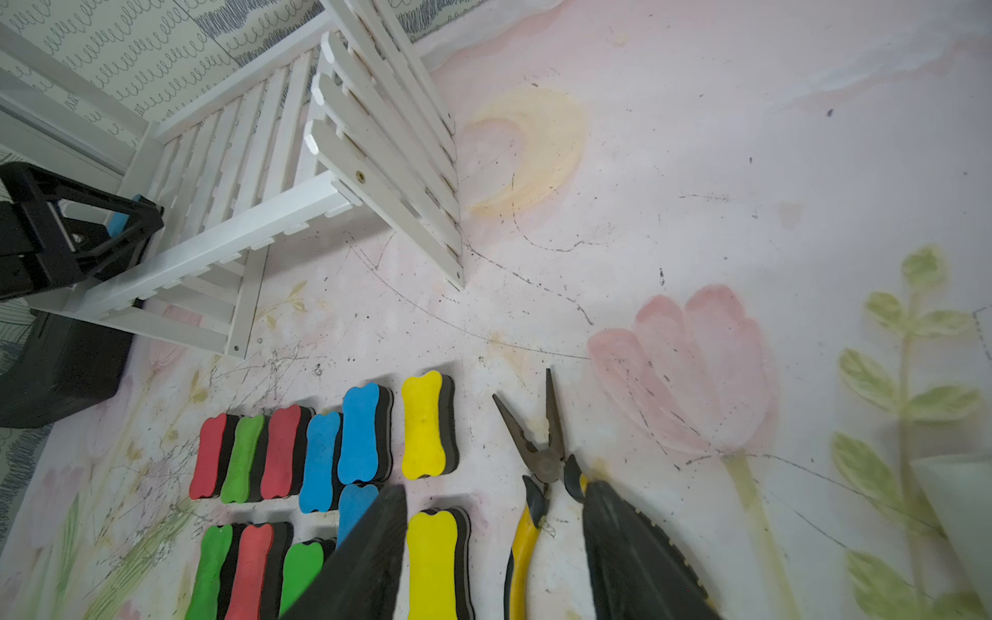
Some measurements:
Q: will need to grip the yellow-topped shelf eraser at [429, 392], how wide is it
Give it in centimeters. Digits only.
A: 3.7
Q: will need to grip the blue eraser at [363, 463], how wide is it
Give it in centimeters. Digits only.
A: 4.0
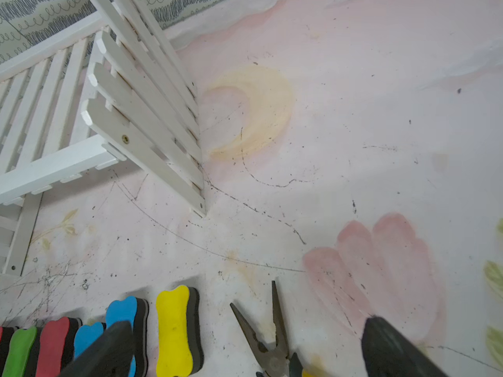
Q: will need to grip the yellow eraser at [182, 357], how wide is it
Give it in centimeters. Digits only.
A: 3.7
